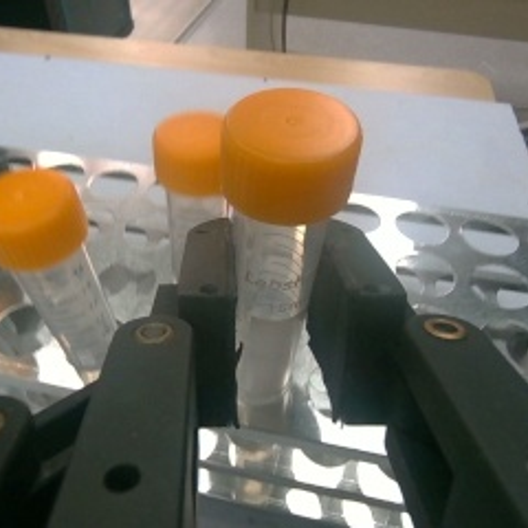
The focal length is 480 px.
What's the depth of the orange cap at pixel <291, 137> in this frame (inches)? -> It's about 2.3 in away.
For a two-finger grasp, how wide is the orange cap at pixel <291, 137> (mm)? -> About 17 mm, judging by the image.
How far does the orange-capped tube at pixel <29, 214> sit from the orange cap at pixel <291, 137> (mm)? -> ~57 mm
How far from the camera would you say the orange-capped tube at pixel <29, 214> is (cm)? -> Estimated at 9.2 cm.
